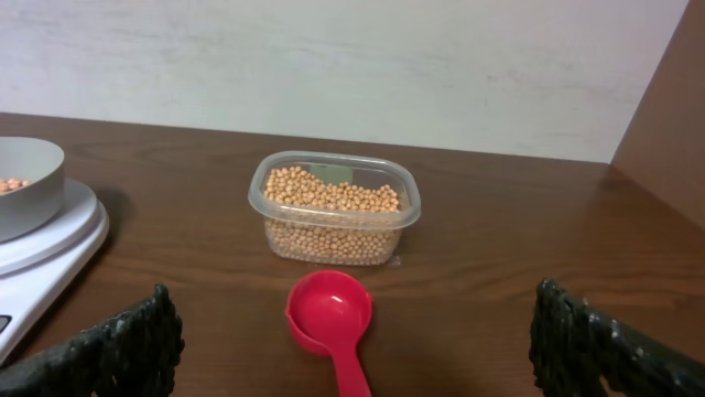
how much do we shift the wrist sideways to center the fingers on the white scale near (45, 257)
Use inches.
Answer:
9.6 inches to the left
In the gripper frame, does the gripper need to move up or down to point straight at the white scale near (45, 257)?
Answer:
down
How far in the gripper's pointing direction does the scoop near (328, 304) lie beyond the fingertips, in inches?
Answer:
6.1 inches
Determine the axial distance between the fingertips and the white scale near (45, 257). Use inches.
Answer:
6.5 inches
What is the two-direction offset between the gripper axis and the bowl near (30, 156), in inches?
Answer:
11.6 inches to the left / 1.2 inches down
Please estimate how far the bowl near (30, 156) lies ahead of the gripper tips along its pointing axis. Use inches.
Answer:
9.3 inches
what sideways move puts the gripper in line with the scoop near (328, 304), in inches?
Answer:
0.7 inches to the left
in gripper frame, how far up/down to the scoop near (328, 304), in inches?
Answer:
5.0 inches down
